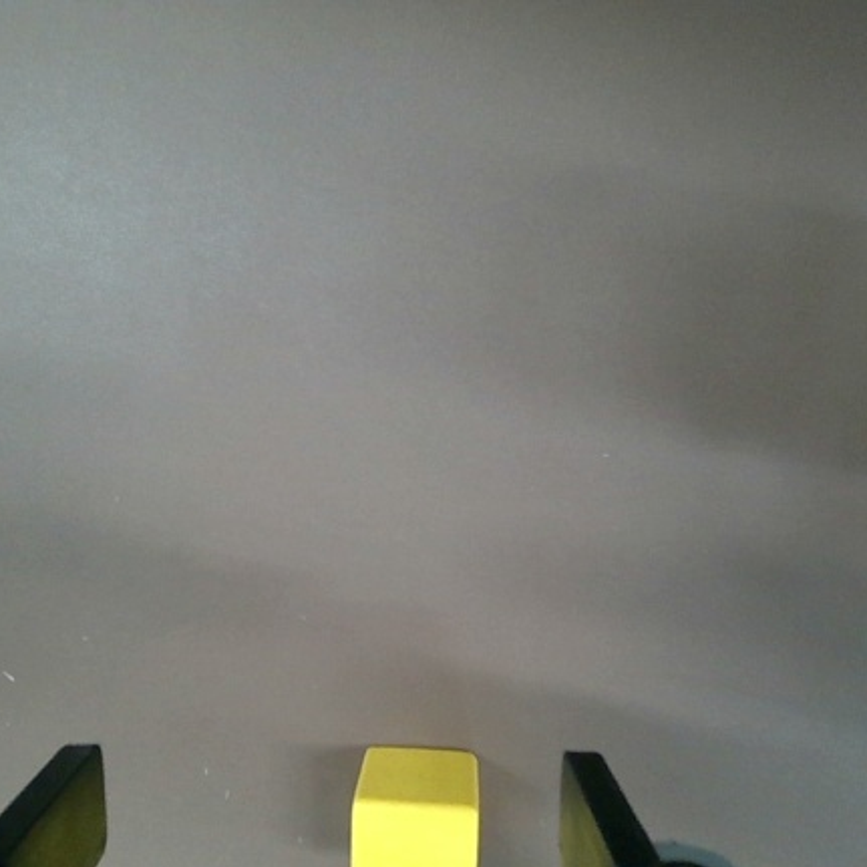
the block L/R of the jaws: right
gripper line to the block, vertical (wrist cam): down 3.3 inches
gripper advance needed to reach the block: 5.1 inches
